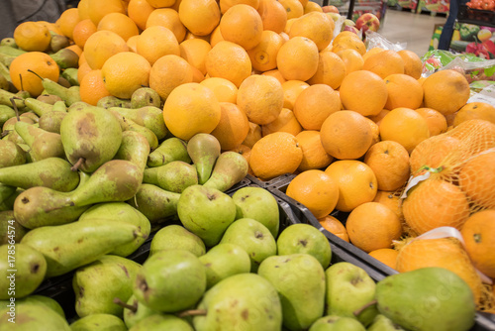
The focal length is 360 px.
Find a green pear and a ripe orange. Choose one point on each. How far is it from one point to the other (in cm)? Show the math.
Green pear: pixel (78, 242), depth ≈ 33.6 cm
Ripe orange: pixel (435, 206), depth ≈ 44.5 cm
Offset in the image plane ≈ 39.4 cm
Depth offset = 44.5 - 33.6 = 10.9 cm
Straight-line distance = sqrt(offset in the image plane^2 + depth offset^2) = sqrt(39.4^2 + 10.9^2) = 40.9 cm
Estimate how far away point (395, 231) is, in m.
0.50
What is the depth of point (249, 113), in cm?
59.3
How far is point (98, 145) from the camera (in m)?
0.39
